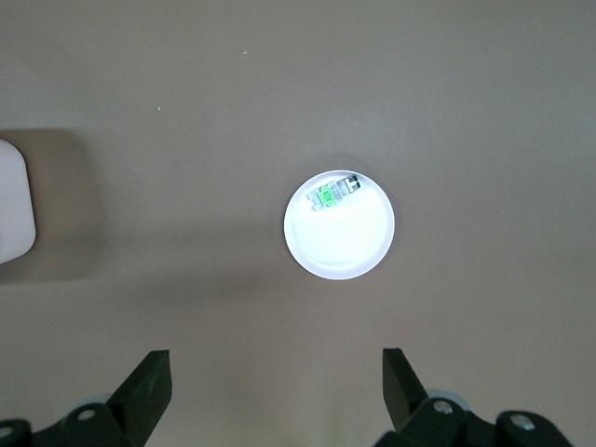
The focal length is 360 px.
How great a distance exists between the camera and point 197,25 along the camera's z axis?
0.570 meters

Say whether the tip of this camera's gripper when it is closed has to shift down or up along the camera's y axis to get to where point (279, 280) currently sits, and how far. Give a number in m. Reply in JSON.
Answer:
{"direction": "down", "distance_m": 0.037}

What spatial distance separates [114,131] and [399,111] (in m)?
0.473

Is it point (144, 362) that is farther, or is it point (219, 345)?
point (219, 345)

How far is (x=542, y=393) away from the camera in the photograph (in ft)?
2.184

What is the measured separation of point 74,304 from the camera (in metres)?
0.628

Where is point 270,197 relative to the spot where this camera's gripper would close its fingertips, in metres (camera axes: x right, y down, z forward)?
(-0.039, -0.105, 0.446)

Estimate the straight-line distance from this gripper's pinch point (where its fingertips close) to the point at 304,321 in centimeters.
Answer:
48.9

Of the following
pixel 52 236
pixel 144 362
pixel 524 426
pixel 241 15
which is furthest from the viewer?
pixel 52 236

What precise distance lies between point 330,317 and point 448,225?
26.0cm

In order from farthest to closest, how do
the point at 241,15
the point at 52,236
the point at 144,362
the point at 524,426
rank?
the point at 52,236 > the point at 241,15 > the point at 144,362 > the point at 524,426

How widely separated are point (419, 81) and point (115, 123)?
0.503 metres

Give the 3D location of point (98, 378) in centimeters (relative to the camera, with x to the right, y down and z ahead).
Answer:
(-36.6, 27.9, 64.8)

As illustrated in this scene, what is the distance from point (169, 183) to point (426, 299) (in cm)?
48.6

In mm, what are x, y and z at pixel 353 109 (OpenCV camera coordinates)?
(88, -190, 592)

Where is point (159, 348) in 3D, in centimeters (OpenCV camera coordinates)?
(-25.1, 22.2, 64.2)

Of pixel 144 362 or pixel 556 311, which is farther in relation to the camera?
pixel 556 311

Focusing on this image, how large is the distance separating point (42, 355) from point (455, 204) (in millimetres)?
778

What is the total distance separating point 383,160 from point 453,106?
0.145 metres

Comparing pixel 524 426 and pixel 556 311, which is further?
pixel 556 311

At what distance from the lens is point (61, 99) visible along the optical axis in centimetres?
58.2

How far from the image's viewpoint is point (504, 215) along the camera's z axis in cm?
61.9

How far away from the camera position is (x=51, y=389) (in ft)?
2.130

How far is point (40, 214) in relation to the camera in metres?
0.606

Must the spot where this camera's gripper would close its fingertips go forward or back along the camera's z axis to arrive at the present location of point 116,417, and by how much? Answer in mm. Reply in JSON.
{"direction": "back", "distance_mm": 52}

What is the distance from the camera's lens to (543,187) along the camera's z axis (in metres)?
0.614

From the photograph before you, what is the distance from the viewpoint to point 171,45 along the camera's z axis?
1.882ft
